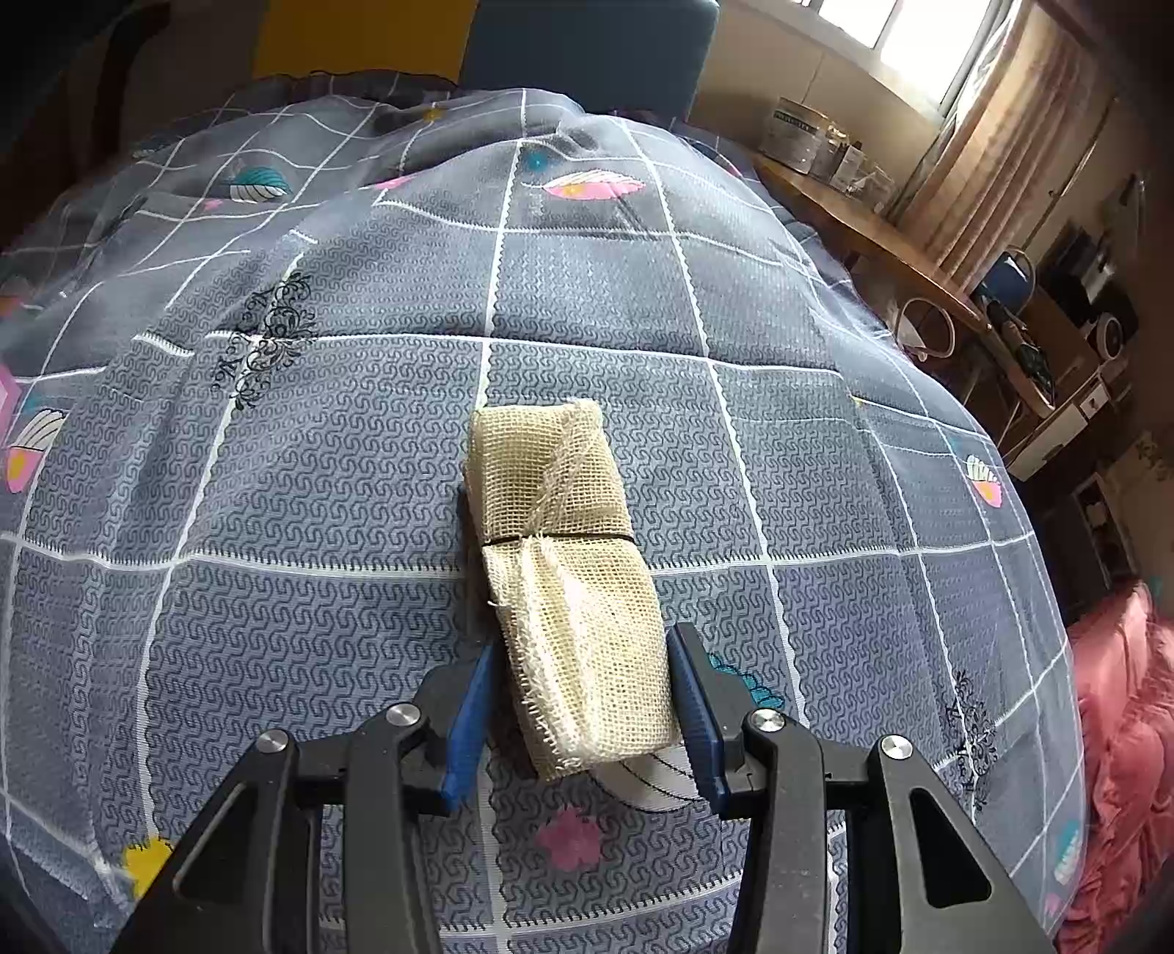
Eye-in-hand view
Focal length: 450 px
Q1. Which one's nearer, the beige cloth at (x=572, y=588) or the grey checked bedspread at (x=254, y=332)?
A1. The beige cloth

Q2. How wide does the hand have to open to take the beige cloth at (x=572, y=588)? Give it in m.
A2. 0.041 m

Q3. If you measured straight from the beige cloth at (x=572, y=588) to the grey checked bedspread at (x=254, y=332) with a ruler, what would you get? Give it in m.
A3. 0.182 m

